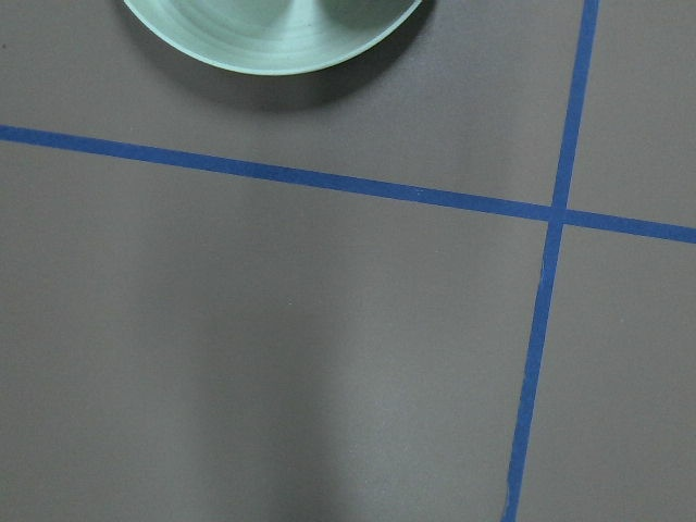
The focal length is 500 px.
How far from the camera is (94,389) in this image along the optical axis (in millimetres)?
344

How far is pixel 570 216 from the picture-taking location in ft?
1.105

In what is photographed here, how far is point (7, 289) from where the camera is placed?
0.343 meters

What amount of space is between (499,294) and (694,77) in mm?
194

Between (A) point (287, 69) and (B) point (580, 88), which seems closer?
(A) point (287, 69)

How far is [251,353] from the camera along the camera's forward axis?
34.2 centimetres

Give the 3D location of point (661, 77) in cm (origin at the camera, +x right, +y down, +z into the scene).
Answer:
(20.9, -12.1, 33.4)

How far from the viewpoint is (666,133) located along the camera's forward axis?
334 mm

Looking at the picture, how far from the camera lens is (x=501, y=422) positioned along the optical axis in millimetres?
341

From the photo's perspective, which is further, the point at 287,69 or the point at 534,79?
the point at 534,79

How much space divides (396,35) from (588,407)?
0.928 ft

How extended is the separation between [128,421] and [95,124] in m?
0.204

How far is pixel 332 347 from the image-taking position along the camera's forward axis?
0.342 metres

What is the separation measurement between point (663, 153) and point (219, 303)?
1.036 ft

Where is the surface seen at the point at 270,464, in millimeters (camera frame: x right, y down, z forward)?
(-54, 141, 344)

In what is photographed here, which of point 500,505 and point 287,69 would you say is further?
point 500,505

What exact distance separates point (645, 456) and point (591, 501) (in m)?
0.048

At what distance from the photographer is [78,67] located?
1.111ft

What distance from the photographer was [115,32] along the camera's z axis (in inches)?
13.31

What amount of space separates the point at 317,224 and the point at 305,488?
0.595ft

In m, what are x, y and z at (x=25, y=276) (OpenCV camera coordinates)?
(-0.221, 0.012, 0.342)
